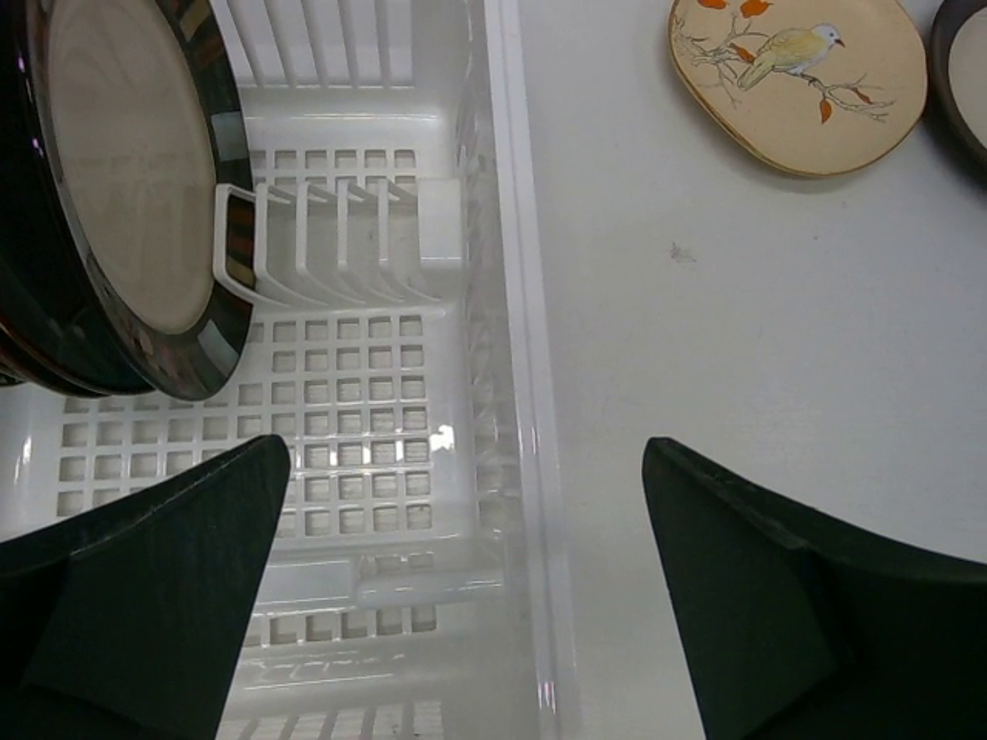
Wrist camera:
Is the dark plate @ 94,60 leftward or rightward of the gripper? Left, no doubt.
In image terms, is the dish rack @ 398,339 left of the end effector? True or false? true
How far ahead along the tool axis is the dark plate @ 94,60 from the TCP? Still 0.17 m.
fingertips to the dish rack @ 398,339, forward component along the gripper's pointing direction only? Approx. 0.18 m.
